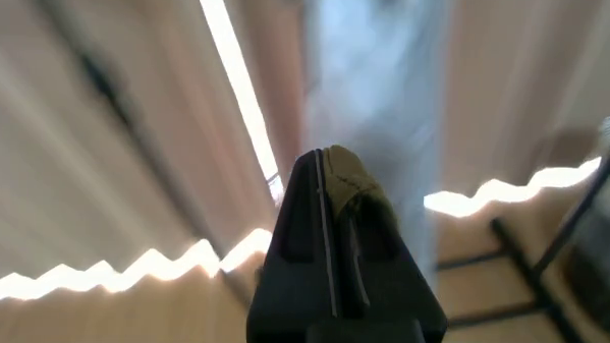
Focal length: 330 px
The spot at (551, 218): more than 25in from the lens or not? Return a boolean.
True
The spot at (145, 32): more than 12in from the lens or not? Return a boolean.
True
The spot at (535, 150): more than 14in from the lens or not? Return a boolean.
True
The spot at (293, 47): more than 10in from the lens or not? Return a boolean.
True
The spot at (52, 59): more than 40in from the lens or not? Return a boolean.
False
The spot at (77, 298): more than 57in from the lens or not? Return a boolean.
False
